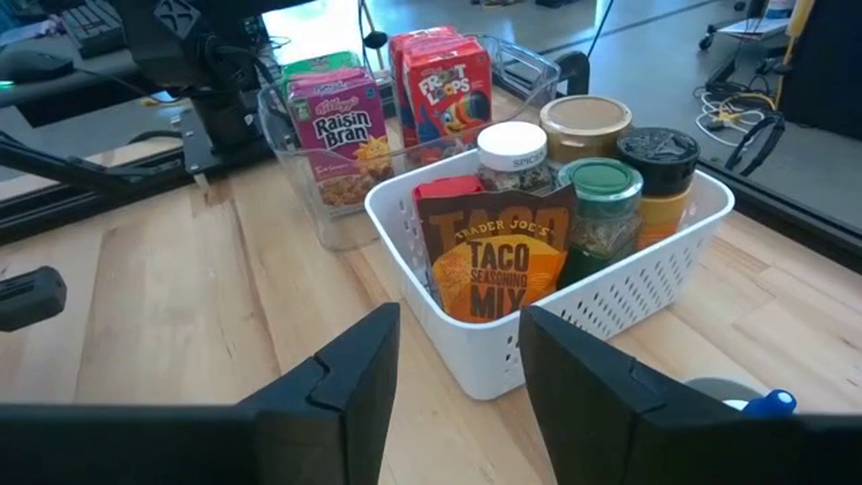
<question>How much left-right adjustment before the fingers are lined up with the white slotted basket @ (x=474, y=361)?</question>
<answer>Right by 1.4cm.</answer>
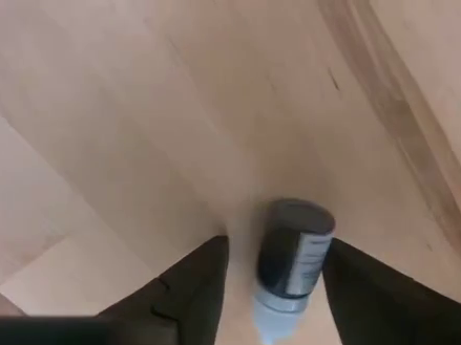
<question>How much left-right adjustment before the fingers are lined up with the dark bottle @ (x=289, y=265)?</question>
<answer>Right by 0.1cm.</answer>
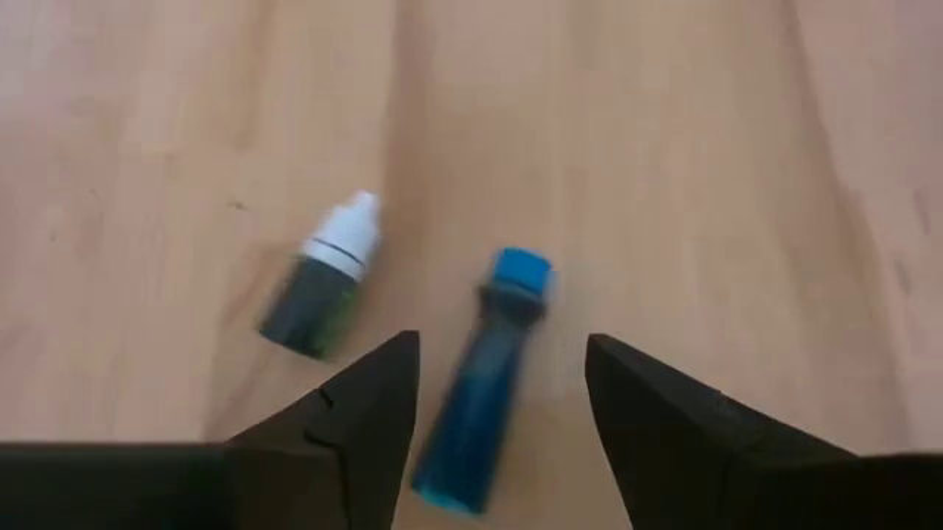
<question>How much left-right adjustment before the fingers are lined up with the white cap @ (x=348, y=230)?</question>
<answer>Left by 4.3cm.</answer>
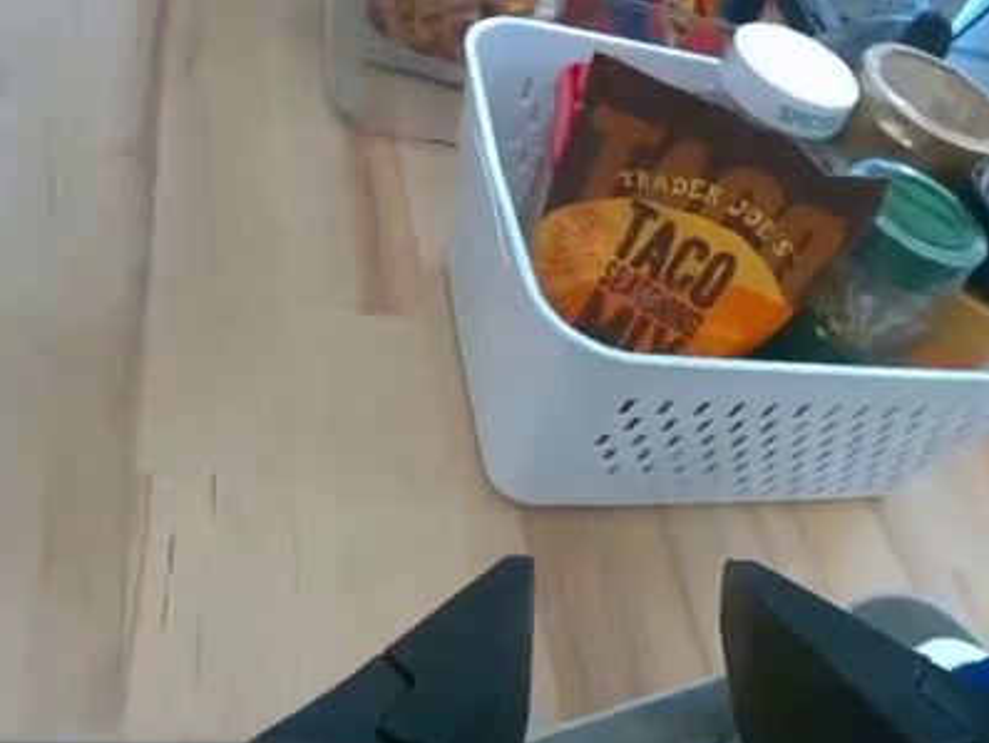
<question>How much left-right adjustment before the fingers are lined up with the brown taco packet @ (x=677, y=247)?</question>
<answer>Right by 2.0cm.</answer>
